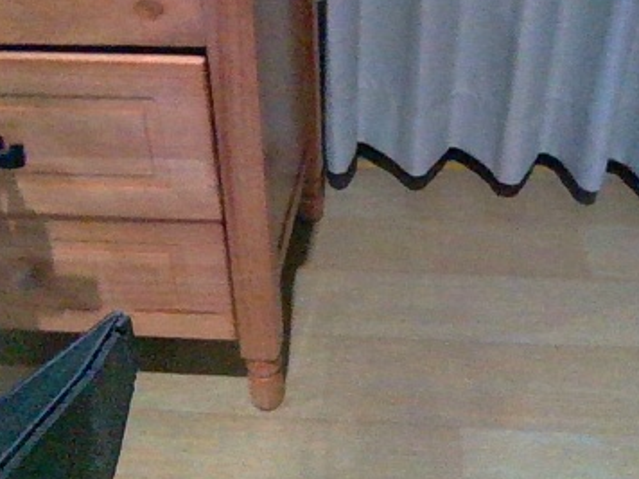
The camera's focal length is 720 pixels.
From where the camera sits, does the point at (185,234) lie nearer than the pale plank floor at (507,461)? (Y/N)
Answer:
Y
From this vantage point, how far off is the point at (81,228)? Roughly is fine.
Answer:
24 inches
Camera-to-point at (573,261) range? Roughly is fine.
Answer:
39 inches
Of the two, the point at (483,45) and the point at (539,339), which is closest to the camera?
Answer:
the point at (539,339)
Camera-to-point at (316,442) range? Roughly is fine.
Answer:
30 inches
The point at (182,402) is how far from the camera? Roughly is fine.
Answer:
32 inches
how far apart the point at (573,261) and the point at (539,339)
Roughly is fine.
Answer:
7 inches
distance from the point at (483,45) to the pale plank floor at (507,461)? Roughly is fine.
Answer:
23 inches
